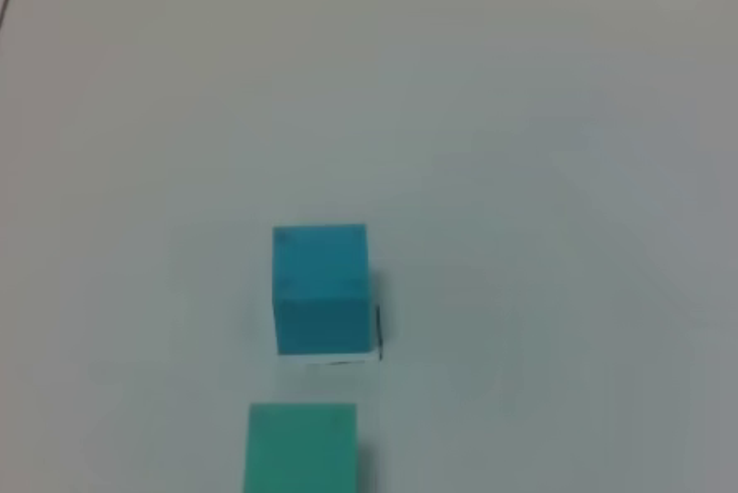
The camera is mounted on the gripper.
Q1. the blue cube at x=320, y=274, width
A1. 4.0 cm

